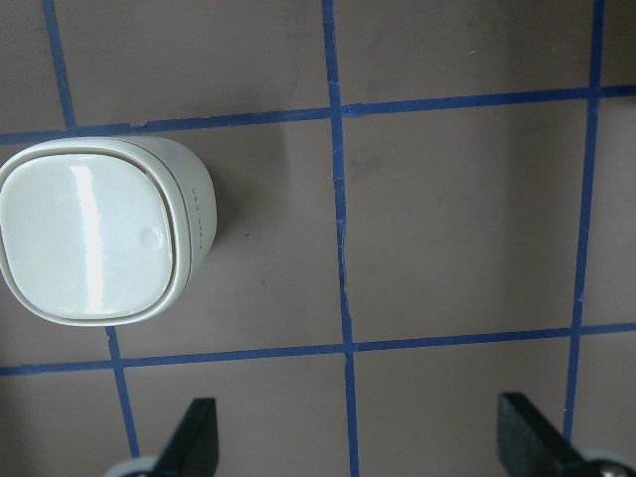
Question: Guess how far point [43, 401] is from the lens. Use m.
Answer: 0.489 m

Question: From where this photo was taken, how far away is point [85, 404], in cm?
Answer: 49.1 cm

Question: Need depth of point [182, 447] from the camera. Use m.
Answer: 0.115 m

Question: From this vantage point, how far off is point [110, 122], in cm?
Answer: 41.5 cm

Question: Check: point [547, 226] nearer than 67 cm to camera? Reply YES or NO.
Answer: YES

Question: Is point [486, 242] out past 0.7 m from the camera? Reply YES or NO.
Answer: NO

